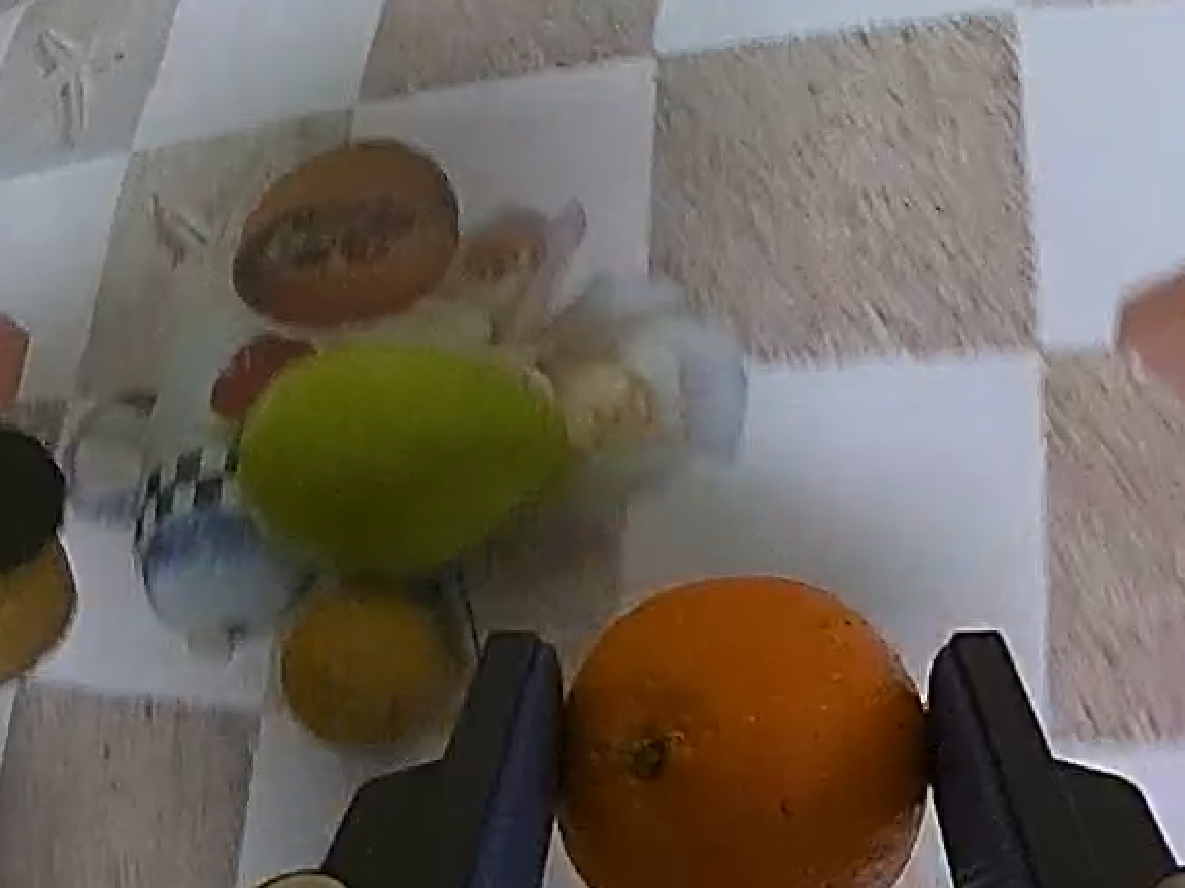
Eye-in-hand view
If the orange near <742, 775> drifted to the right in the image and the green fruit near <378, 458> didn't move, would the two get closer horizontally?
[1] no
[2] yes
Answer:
[1] no
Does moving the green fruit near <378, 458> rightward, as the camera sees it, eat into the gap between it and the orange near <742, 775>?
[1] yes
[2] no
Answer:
[1] yes
